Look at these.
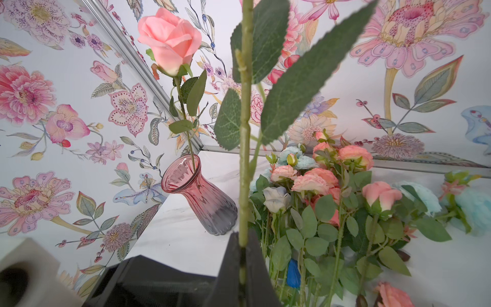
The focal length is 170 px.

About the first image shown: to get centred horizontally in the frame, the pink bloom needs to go right.
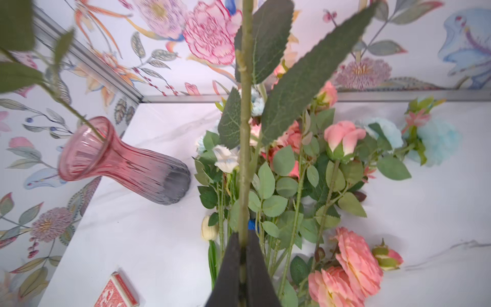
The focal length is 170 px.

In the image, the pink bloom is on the right.
